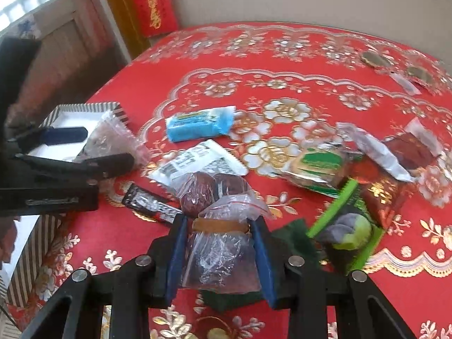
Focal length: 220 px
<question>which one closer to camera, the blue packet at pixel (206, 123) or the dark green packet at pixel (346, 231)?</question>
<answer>dark green packet</answer>
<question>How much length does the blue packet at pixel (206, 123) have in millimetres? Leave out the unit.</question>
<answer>78</answer>
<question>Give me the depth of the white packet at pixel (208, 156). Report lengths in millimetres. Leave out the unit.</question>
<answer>213</answer>
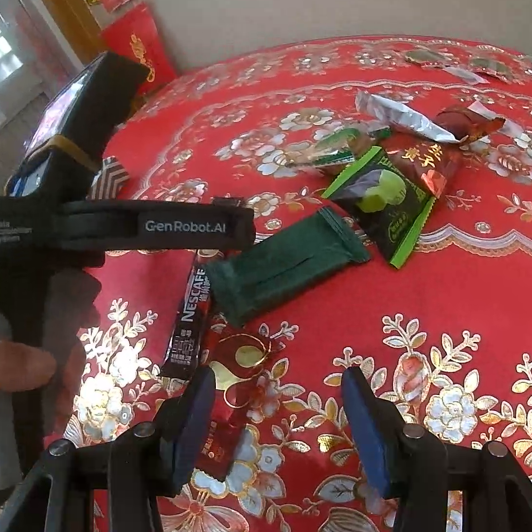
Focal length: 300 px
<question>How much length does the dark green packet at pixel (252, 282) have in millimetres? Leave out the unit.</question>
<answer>97</answer>
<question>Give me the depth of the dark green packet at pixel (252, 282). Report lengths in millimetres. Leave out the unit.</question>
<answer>182</answer>
